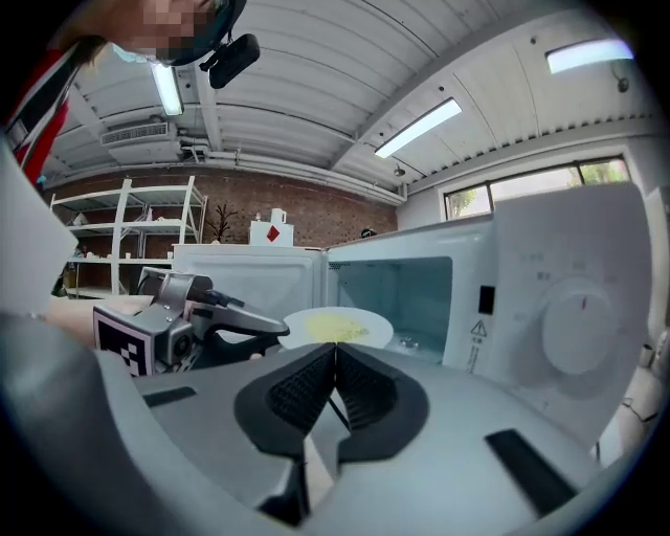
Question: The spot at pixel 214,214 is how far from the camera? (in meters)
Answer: 1.896

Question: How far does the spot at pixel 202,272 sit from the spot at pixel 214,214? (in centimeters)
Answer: 233.5

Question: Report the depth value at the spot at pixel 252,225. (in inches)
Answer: 64.7

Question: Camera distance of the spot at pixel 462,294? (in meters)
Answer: 0.107

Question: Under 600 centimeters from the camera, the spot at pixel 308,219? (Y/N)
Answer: Y.

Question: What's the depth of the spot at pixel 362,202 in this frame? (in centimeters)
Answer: 302.6

